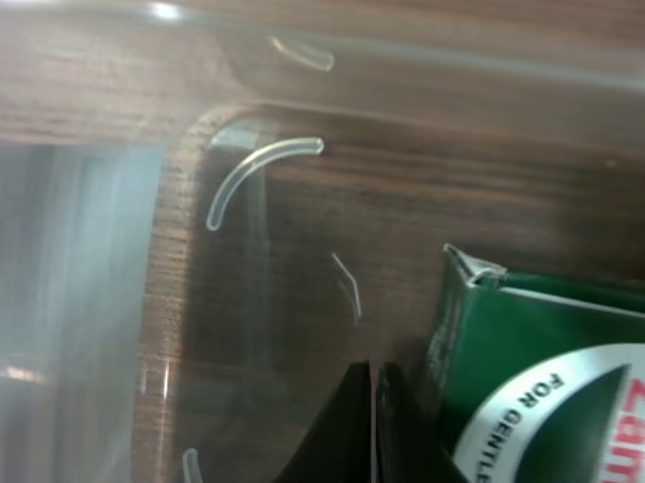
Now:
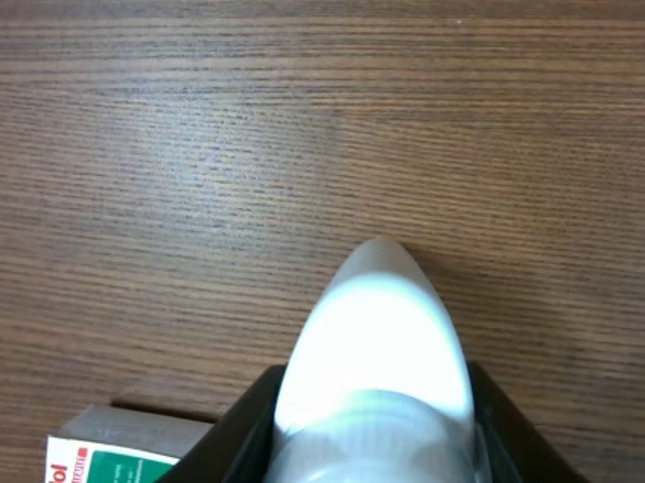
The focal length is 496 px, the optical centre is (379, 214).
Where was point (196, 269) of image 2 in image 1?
out of view
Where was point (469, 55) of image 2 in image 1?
out of view
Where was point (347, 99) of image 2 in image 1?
out of view
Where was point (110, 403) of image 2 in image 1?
out of view
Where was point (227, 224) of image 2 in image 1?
out of view
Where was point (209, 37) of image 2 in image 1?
out of view
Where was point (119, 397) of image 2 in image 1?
out of view
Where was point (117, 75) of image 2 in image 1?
out of view
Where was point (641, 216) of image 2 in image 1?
out of view
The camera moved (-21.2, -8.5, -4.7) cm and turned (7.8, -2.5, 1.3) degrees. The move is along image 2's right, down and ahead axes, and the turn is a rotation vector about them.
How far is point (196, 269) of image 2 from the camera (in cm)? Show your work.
Same point in image 1: out of view, so can't triangulate
Estimated depth ~ 17.4 cm
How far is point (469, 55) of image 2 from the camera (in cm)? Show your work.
Same point in image 1: out of view, so can't triangulate
Estimated depth ~ 16.9 cm
